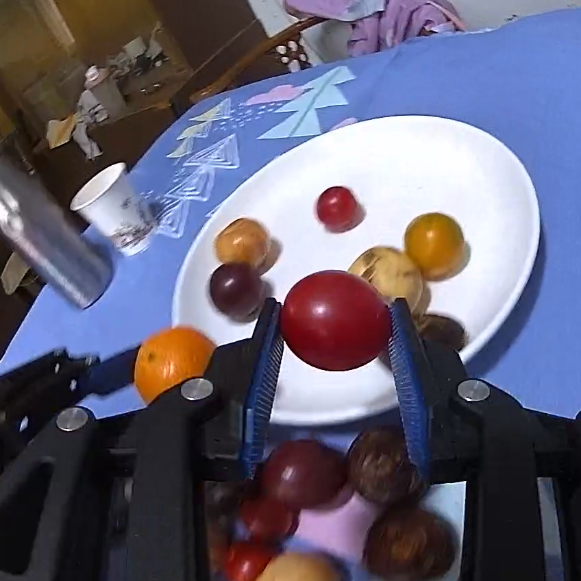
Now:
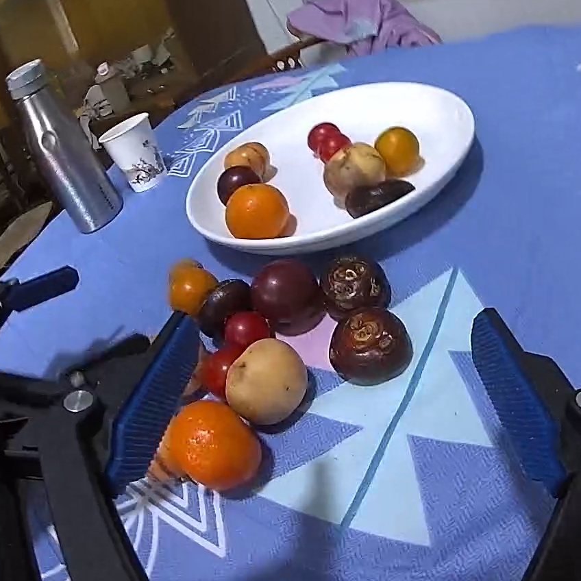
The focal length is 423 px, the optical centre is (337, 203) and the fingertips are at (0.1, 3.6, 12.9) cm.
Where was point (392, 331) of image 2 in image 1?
[438, 545]
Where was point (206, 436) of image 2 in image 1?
out of view
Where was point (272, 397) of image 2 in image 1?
out of view
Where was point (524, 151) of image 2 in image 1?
out of view
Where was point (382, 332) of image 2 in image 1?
[426, 548]
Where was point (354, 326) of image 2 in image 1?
[391, 537]
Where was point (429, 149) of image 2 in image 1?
[476, 230]
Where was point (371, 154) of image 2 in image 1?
[403, 270]
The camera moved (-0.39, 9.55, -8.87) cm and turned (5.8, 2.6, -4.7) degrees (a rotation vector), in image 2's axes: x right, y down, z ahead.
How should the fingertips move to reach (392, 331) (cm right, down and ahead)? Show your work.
In image 1: (438, 545)
Lens distortion: too large to triangulate
Depth by eye ≈ 20.7 cm
Right of the camera ≈ 2.8 cm
Down from the camera ≈ 6.5 cm
From the fingertips = (right, down, depth) − fingertips = (2.8, 6.5, 20.7) − (0.1, 3.6, 12.9) = (2.7, 2.9, 7.8) cm
Would closing now pinch that exact spot? no
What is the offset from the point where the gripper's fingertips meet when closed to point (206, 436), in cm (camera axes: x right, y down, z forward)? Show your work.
In image 1: out of view, so can't triangulate
Depth by eye ≈ 16.0 cm
Right of the camera ≈ -5.8 cm
Down from the camera ≈ 10.3 cm
From the fingertips = (right, down, depth) − fingertips = (-5.8, 10.3, 16.0) − (0.1, 3.6, 12.9) = (-5.9, 6.7, 3.1) cm
Would closing now pinch that exact spot? no
